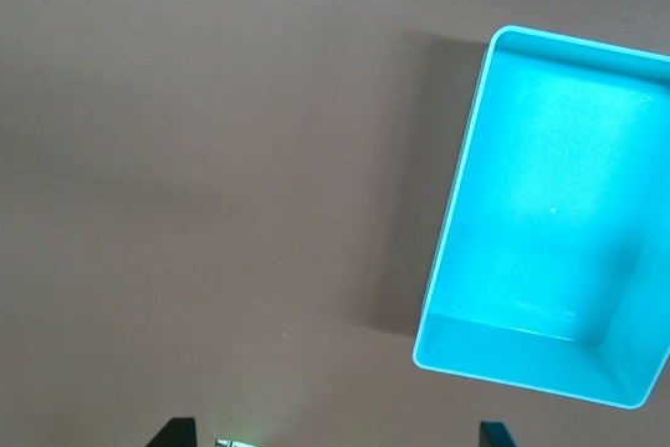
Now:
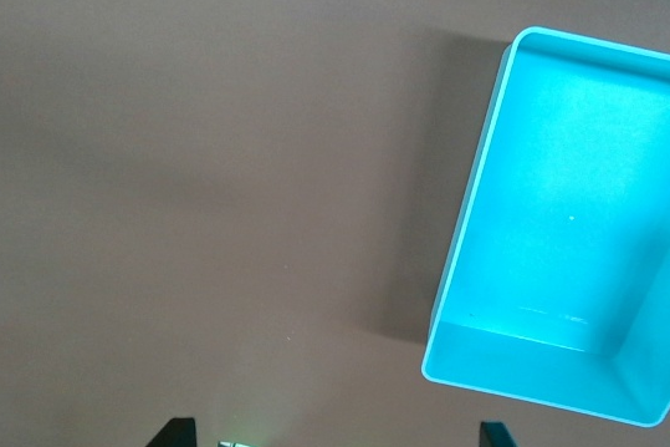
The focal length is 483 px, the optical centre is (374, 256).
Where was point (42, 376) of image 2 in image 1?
[42, 378]
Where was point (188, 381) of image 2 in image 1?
[185, 380]
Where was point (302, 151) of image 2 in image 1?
[294, 151]
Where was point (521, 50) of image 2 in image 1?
[499, 49]
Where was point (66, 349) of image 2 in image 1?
[65, 350]
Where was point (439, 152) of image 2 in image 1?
[425, 150]
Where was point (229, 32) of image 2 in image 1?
[223, 39]
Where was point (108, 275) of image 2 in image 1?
[107, 276]
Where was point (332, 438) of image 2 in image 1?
[328, 434]
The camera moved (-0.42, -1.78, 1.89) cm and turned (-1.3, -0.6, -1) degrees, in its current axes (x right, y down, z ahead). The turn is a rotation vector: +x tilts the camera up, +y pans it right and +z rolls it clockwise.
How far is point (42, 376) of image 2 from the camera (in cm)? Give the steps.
Match in image 1: (42, 378)
Lens distortion: small
Without the rotation = (42, 378) rotated by (1.3, 0.6, 1) degrees = (49, 360)
Shift in y = 360 − 376 = -16 px
Pixels from centre = 360 − 256 = 104 px
Depth = (focal length × move down − pixels from centre × move ahead) / shift = (483 × (-1.78) − 104 × 1.89) / (-16) = (-859.74 − 196.56) / (-16) = -1056.3 / (-16) = 66.0 cm
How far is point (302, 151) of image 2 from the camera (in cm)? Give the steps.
Match in image 1: (294, 151)
Lens distortion: small
Without the rotation = (294, 151) rotated by (1.3, 0.6, 1) degrees = (301, 138)
Shift in y = 138 − 151 = -13 px
Pixels from centre = 138 − 256 = -118 px
Depth = (focal length × move down − pixels from centre × move ahead) / shift = (483 × (-1.78) − (-118) × 1.89) / (-13) = (-859.74 − (-223.02)) / (-13) = -636.72 / (-13) = 49.0 cm
